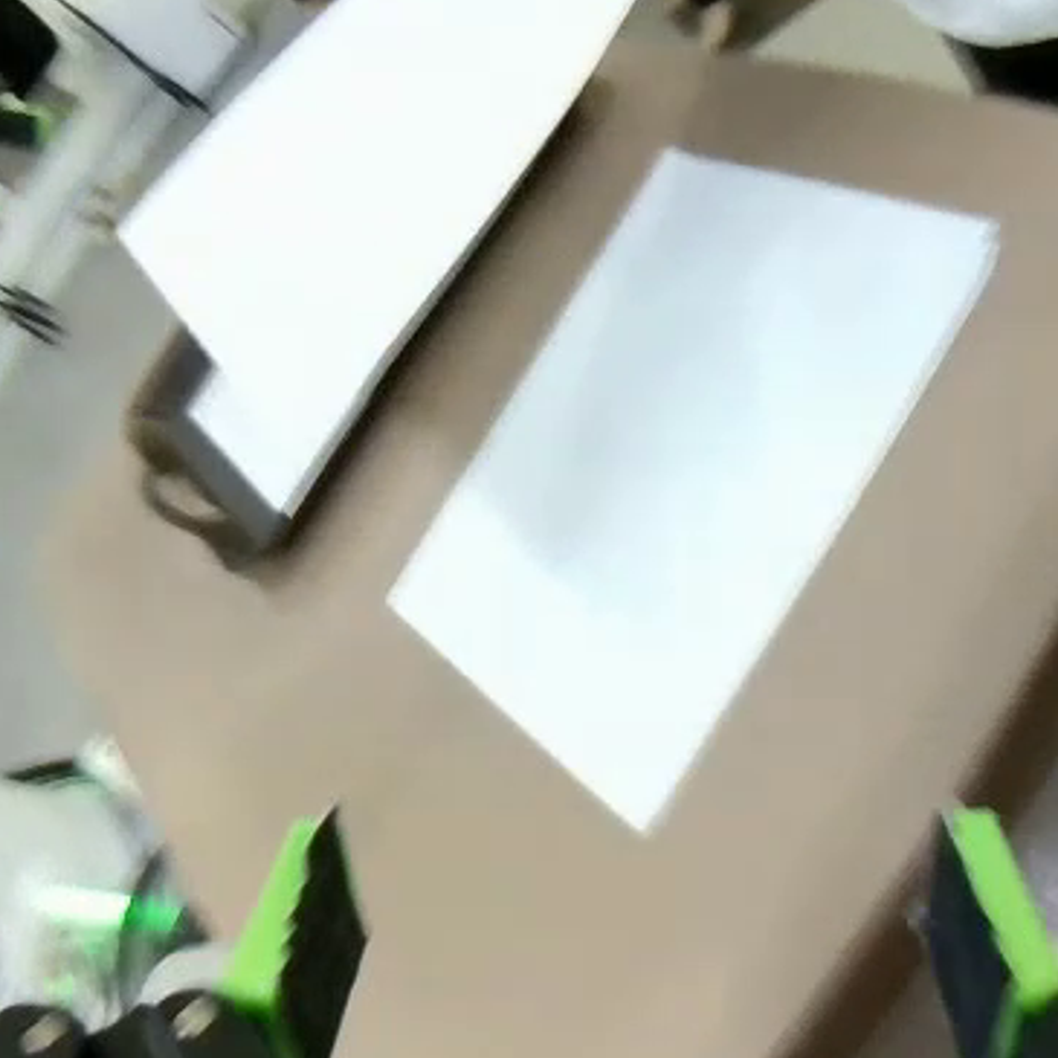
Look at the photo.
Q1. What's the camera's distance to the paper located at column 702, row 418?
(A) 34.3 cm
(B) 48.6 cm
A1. (B) 48.6 cm

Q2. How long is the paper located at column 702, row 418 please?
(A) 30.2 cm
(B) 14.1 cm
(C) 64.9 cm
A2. (A) 30.2 cm

